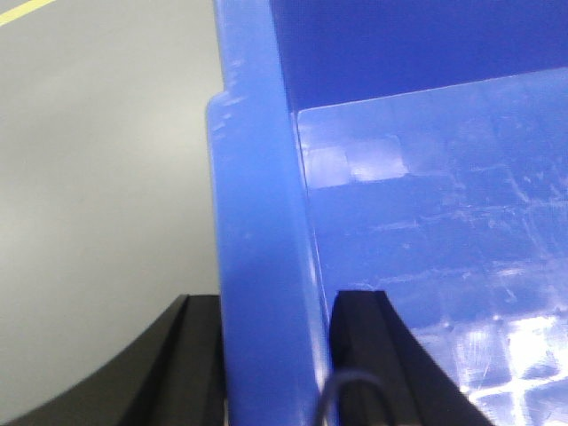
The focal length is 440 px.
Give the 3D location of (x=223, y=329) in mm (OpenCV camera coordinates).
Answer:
(-10, 28, 89)

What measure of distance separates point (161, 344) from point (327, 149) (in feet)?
0.735

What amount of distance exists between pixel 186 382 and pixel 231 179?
0.045 meters

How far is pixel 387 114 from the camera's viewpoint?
0.983 ft

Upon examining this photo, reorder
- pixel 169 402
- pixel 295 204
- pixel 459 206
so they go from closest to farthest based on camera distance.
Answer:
pixel 169 402 < pixel 295 204 < pixel 459 206

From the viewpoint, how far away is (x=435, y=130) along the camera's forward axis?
0.293 metres

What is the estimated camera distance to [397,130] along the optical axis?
0.295m

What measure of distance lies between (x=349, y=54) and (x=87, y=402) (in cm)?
22.8

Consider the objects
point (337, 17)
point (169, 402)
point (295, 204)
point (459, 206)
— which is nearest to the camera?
point (169, 402)

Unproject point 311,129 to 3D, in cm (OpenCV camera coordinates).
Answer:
(2.8, -4.3, 30.0)

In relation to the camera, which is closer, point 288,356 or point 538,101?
point 288,356

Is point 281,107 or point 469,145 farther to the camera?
point 469,145

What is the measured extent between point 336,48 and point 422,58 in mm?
62

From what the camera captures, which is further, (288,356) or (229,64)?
(229,64)

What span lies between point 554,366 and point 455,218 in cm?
9.2

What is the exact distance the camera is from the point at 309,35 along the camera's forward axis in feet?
0.727

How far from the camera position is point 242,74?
0.116 m

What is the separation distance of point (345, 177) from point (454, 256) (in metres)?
0.080

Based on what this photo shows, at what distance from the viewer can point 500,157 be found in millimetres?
283

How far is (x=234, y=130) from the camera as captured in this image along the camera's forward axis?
10.8cm

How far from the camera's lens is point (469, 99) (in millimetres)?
300

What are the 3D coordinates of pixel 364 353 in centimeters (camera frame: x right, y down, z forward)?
(1.7, 3.0, 8.2)

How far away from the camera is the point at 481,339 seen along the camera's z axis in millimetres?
240
